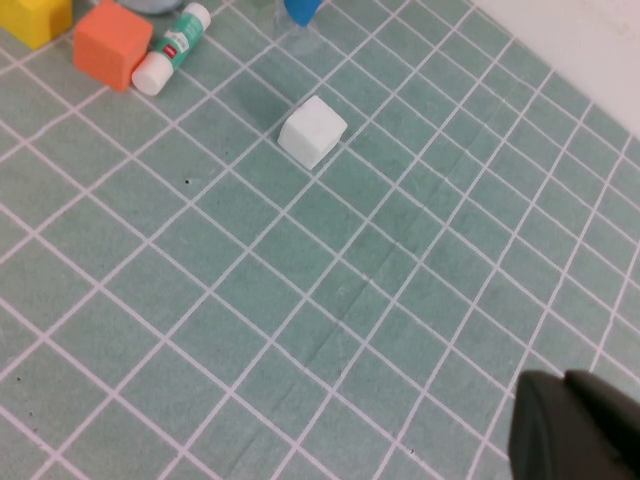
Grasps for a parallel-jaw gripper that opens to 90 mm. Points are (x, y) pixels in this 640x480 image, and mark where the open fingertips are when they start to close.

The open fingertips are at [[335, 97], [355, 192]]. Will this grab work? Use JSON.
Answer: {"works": false, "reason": "slips"}

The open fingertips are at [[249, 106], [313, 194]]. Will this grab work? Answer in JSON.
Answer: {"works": false, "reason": "slips"}

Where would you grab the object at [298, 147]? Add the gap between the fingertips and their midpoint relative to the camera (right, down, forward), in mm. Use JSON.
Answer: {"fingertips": [[278, 114], [338, 163]], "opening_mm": 58, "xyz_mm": [-3, -82, 452]}

